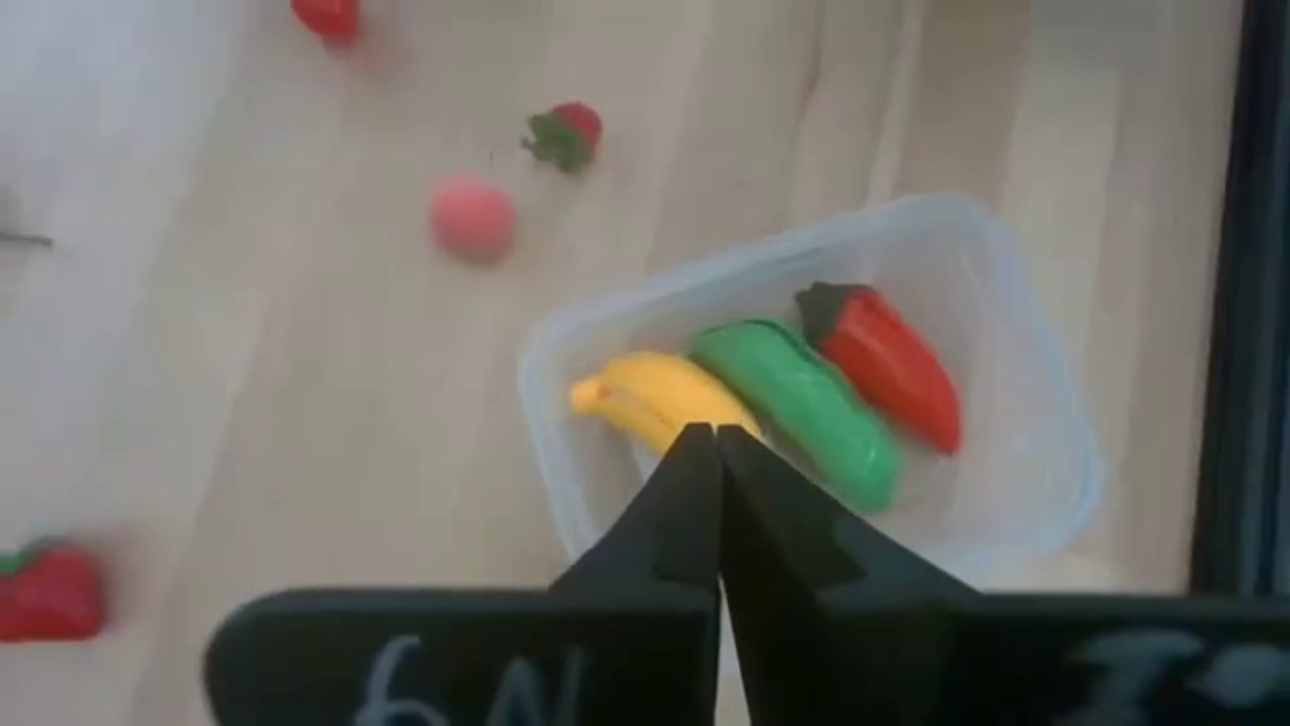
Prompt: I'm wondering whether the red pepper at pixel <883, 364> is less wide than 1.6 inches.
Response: yep

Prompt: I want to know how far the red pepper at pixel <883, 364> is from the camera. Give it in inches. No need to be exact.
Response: 9 inches, roughly.

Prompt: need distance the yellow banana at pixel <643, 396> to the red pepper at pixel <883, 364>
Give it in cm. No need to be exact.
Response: Roughly 9 centimeters.

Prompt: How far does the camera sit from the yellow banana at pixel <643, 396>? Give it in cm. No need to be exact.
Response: Roughly 23 centimeters.

